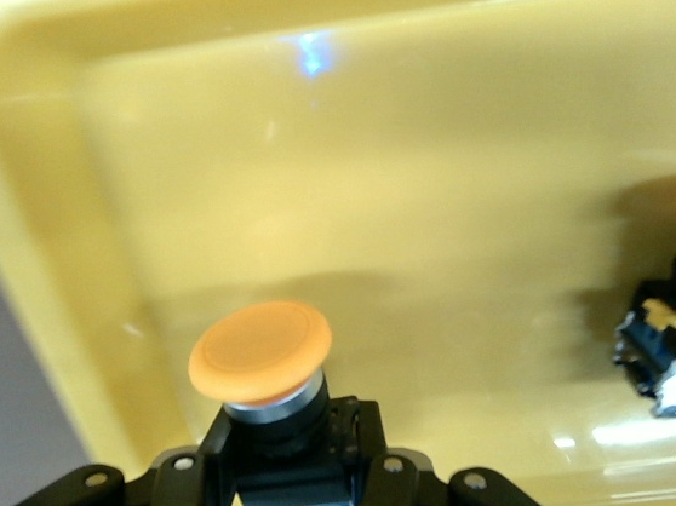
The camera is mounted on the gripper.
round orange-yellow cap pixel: x=262, y=354
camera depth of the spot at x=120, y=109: 0.14 metres
